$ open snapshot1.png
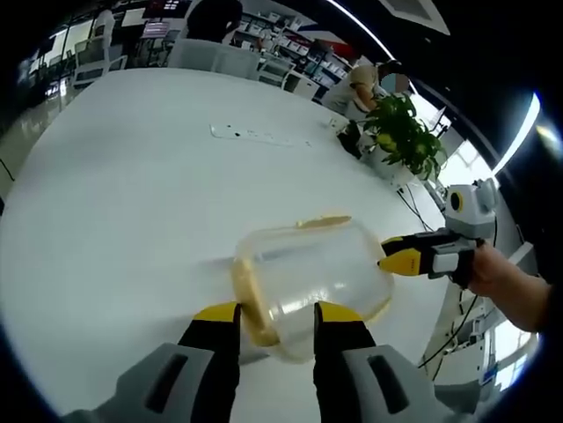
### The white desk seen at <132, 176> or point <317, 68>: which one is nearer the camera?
the white desk seen at <132, 176>

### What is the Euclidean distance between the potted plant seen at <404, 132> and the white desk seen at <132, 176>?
73.9 cm

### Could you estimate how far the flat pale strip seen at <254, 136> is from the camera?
37.2 cm

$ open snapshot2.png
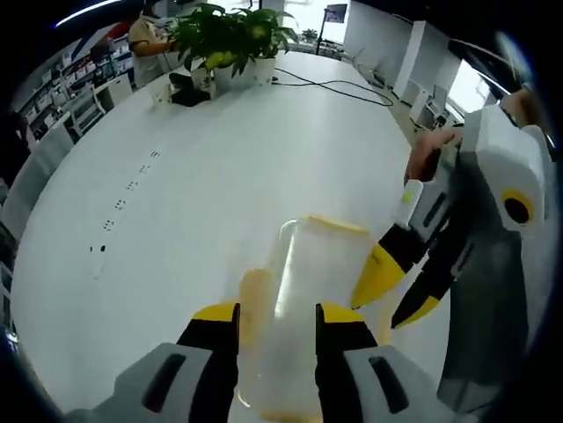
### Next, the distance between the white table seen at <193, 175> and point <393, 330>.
36.9 cm

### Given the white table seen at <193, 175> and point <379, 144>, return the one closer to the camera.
the white table seen at <193, 175>

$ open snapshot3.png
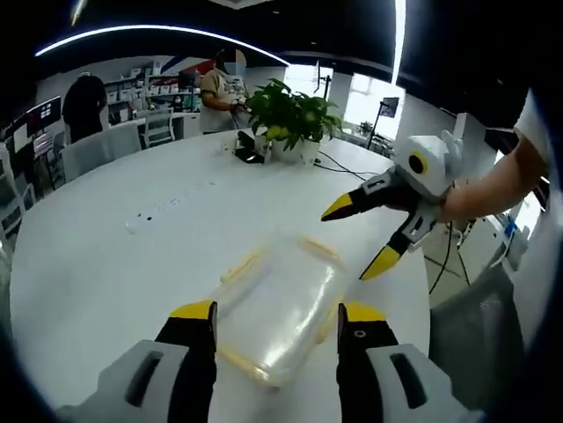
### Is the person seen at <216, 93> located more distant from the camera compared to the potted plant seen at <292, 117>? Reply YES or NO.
YES

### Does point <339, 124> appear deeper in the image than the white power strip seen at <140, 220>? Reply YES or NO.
YES

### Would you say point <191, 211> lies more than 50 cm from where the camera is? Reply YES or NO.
NO

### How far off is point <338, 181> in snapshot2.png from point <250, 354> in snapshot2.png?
27.3 cm

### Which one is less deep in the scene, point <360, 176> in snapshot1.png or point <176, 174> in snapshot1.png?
point <176, 174> in snapshot1.png

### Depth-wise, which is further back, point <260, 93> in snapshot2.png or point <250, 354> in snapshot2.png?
point <260, 93> in snapshot2.png

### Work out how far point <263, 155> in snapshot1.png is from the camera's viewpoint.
34.1 cm

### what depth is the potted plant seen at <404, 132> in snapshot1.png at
48.4 cm

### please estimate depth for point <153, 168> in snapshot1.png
21.4 cm

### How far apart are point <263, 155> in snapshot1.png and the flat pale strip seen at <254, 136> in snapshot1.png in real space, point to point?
6.6 cm

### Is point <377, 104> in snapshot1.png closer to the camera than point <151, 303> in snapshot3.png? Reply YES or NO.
NO

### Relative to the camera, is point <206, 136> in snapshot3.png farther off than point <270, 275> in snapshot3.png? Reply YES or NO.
YES

